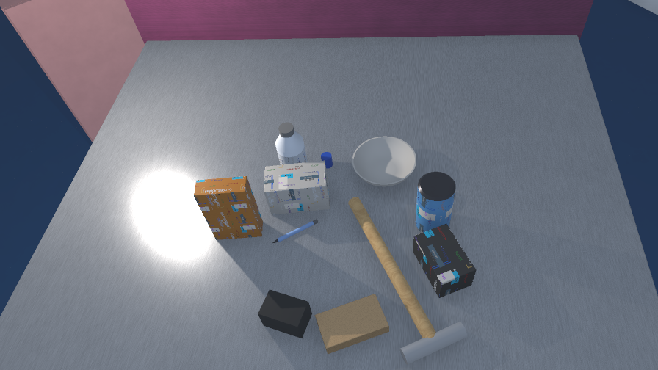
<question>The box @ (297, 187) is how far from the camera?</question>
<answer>0.974 m</answer>
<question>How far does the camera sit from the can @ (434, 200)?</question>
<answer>0.874 m</answer>
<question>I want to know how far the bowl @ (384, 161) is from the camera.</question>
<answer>1.089 m</answer>
